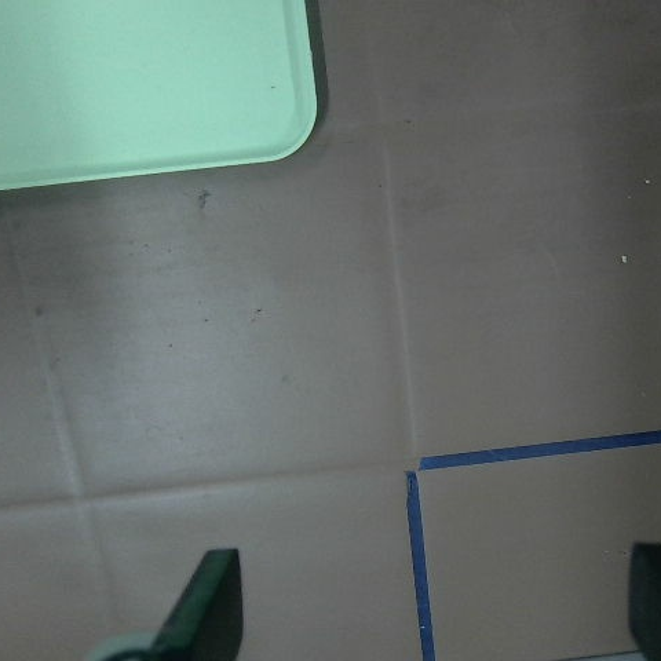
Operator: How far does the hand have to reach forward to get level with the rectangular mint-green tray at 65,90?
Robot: 250 millimeters
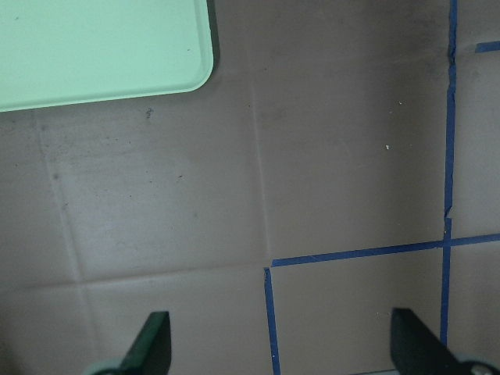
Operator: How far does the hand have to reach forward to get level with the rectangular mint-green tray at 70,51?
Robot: 251 millimeters
